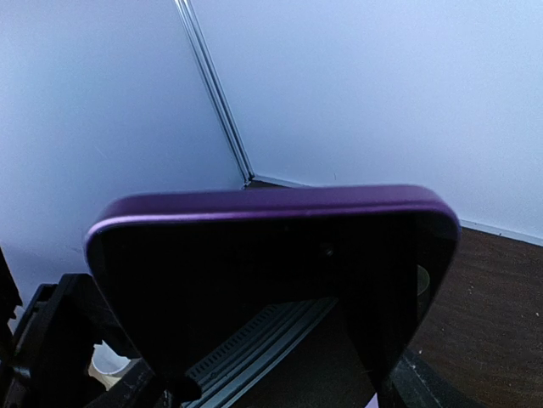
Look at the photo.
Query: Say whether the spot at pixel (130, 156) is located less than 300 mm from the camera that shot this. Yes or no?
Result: No
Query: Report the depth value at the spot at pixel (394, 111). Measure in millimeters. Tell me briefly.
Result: The depth is 504 mm.
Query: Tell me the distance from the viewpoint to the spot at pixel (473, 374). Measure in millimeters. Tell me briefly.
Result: It's about 299 mm away.
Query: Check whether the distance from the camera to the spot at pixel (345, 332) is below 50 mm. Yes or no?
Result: No
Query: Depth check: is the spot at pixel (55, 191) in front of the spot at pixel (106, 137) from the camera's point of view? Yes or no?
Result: Yes
